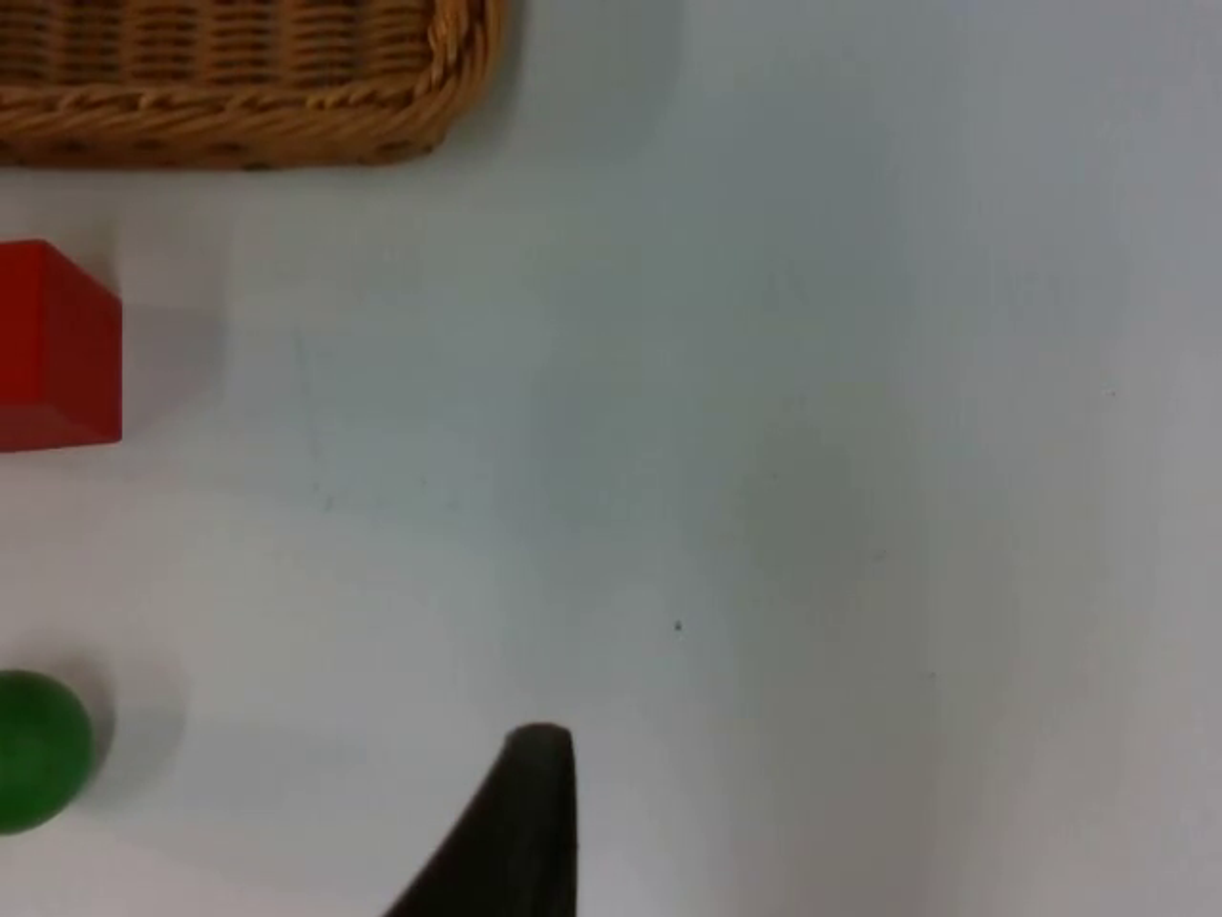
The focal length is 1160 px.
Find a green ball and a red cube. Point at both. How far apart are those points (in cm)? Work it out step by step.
Green ball: at (39, 749), depth ≈ 31.7 cm
Red cube: at (54, 348), depth ≈ 33.2 cm
Gap in the image plane ≈ 11.0 cm
Depth gap = 33.2 - 31.7 = 1.5 cm
Straight-line distance = √(gap in the image plane² + depth gap²) = √(11.0² + 1.5²) = 11.1 cm
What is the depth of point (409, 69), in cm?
38.4
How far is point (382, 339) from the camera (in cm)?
37.8
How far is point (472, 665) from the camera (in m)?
0.352
